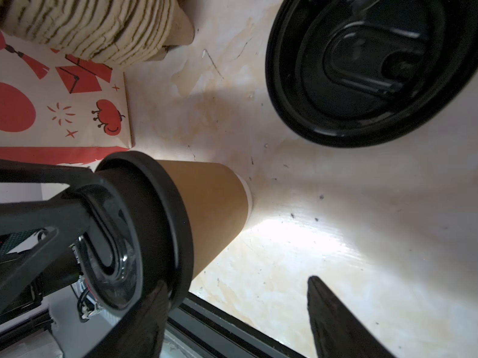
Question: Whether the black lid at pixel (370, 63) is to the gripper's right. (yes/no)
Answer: Yes

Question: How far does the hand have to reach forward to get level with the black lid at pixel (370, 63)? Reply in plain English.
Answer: The along-axis distance from the fingertips to the black lid at pixel (370, 63) works out to 5.5 cm.

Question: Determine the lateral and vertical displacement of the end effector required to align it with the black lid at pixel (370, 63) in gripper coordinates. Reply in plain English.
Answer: Aligning the claw with the black lid at pixel (370, 63) in the gripper frame takes 6.7 cm to the right and 8.9 cm up.

